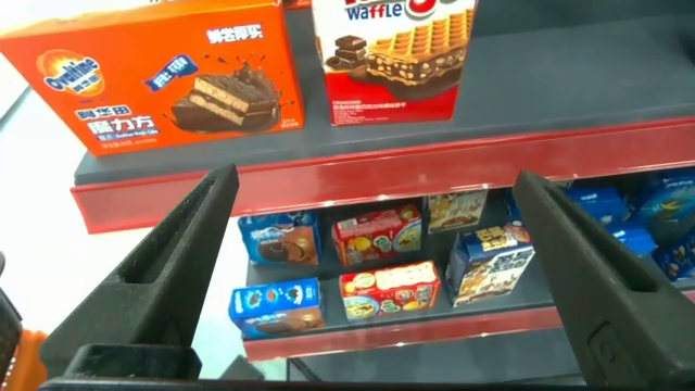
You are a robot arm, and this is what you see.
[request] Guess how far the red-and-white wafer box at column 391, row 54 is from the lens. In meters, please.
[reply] 0.231 meters
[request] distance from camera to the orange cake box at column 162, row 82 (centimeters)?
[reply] 23.7 centimeters
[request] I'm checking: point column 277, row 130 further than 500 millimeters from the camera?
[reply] No
